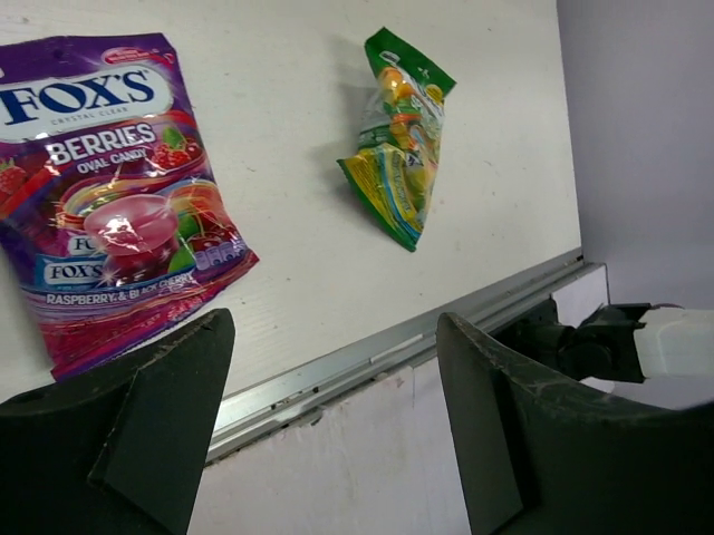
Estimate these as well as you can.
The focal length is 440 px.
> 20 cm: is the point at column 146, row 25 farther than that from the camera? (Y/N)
Y
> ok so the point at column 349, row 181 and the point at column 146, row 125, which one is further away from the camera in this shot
point at column 349, row 181
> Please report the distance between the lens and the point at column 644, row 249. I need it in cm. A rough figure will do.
68
